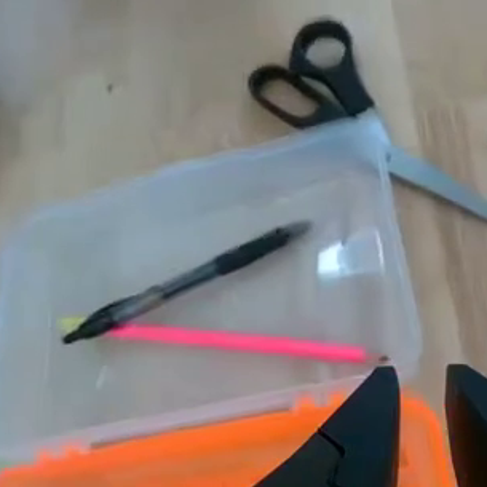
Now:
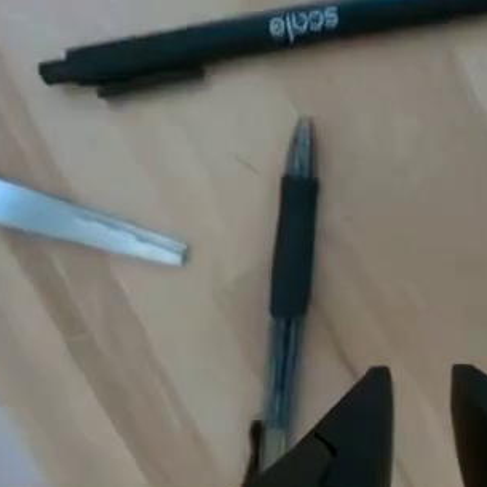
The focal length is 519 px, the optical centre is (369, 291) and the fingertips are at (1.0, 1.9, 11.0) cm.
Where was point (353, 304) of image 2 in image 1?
out of view
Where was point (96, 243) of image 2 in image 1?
[481, 213]
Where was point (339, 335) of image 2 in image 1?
out of view
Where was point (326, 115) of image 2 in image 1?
out of view
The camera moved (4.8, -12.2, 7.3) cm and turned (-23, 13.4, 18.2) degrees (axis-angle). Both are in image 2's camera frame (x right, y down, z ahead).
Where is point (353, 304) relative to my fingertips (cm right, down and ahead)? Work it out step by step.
In image 1: out of view, so can't triangulate
Depth ≈ 14.5 cm
Right of the camera = (x − centre x) × depth / focal length = (353 − 369) × 14.5 / 519 = -0.4 cm
Down from the camera = (y − centre y) × depth / focal length = (304 − 291) × 14.5 / 519 = 0.4 cm
Offset = (right, down, depth) − fingertips = (-0.4, 0.4, 14.5) − (1.0, 1.9, 11.0) = (-1.4, -1.5, 3.5) cm
Between the fingers? no
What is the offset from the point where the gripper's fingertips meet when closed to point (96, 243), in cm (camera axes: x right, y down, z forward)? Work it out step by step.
In image 1: (481, 213)
Lens distortion: small
Without the rotation = (481, 213) rotated by (23, -13.4, -18.2) degrees = (295, -39)
Shift in y = -39 − 243 = -282 px
Pixels from centre = -39 − 291 = -330 px
Depth = (focal length × move down − pixels from centre × move ahead) / shift = (519 × (-12.2) − (-330) × 7.3) / (-282) = (-6331.8 − (-2409)) / (-282) = -3922.8 / (-282) = 13.9 cm
Right of the camera = (x − centre x) × depth / focal length = (96 − 369) × 13.9 / 519 = -7.3 cm
Down from the camera = (y − centre y) × depth / focal length = (243 − 291) × 13.9 / 519 = -1.3 cm
Offset = (right, down, depth) − fingertips = (-7.3, -1.3, 13.9) − (1.0, 1.9, 11.0) = (-8.3, -3.2, 2.9) cm
Between the fingers? no
